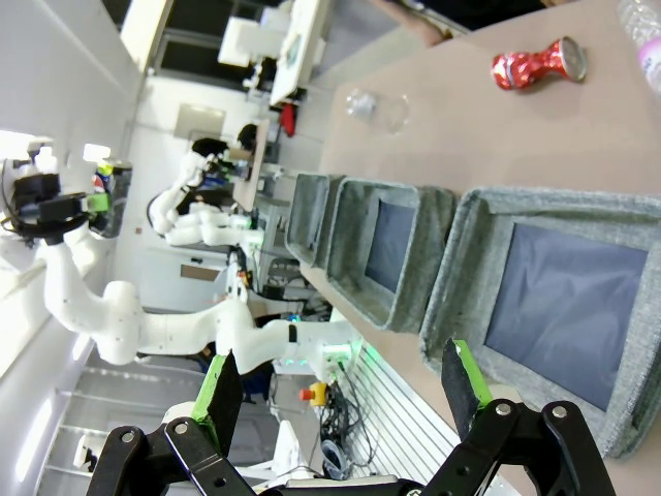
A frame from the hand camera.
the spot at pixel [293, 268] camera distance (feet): 8
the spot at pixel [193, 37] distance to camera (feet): 17
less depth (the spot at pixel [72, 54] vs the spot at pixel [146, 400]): spot at pixel [72, 54]
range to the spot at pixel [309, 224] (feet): 4
